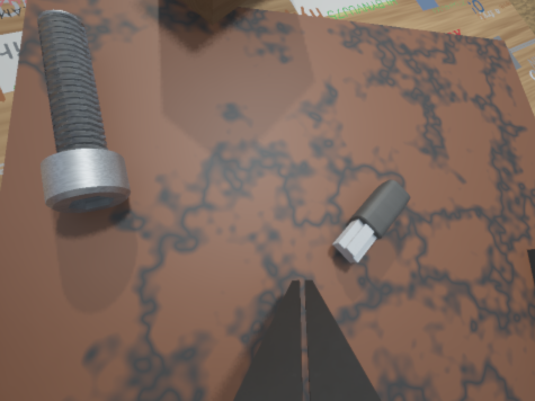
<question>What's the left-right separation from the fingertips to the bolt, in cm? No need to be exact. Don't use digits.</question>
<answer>Left eight centimetres.</answer>
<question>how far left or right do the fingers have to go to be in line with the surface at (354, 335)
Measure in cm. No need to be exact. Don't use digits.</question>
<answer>Right two centimetres.</answer>
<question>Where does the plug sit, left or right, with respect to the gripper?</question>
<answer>Right.</answer>
